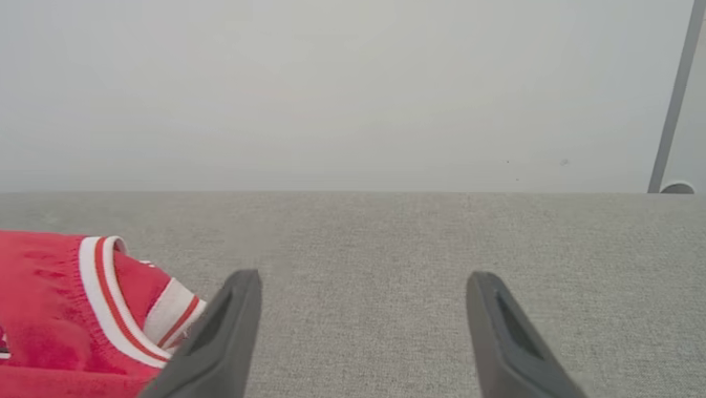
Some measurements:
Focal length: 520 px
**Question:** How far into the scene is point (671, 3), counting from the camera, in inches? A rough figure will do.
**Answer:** From the viewpoint of this photo, point (671, 3) is 20 inches away.

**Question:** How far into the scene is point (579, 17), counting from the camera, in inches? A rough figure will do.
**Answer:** From the viewpoint of this photo, point (579, 17) is 21 inches away.

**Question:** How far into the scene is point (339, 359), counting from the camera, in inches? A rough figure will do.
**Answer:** From the viewpoint of this photo, point (339, 359) is 11 inches away.

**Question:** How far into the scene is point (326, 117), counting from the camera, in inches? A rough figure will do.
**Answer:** From the viewpoint of this photo, point (326, 117) is 24 inches away.

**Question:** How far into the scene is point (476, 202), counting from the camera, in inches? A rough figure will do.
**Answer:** From the viewpoint of this photo, point (476, 202) is 17 inches away.

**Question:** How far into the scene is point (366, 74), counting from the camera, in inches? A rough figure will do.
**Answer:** From the viewpoint of this photo, point (366, 74) is 23 inches away.

